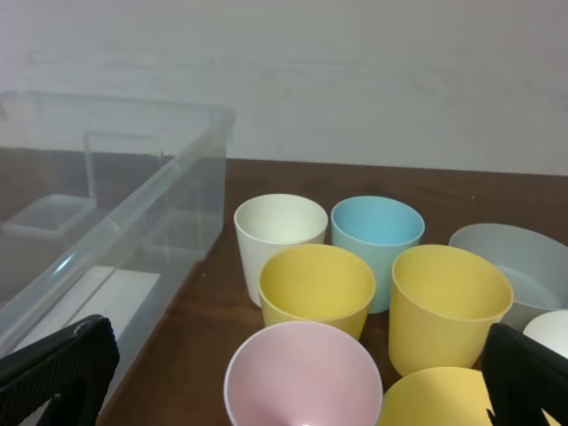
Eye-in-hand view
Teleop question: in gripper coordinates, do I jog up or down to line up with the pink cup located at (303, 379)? You'd move down.
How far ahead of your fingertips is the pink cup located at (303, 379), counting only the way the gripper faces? Estimated 9.6 centimetres.
